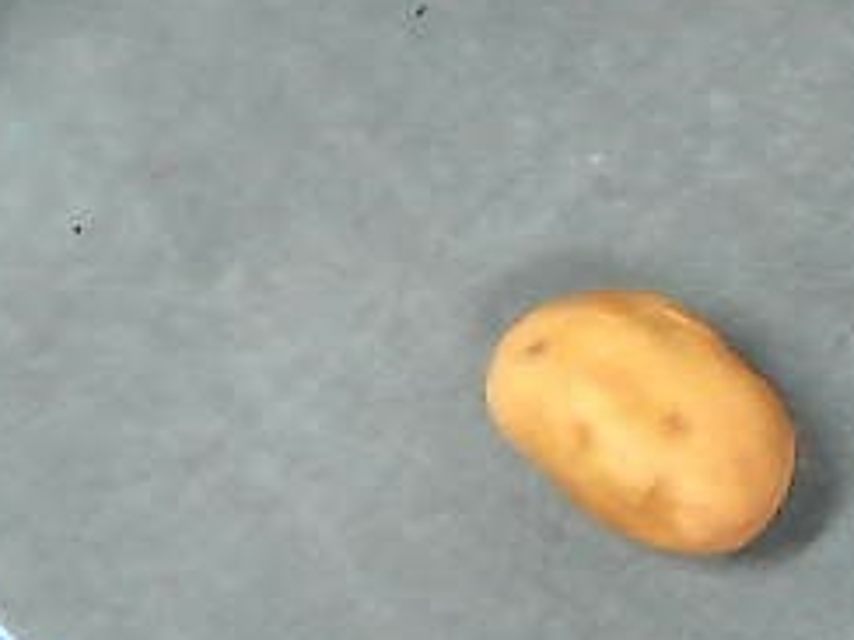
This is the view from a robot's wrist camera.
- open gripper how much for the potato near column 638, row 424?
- around 6.2 centimeters
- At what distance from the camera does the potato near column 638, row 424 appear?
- around 42.6 centimeters
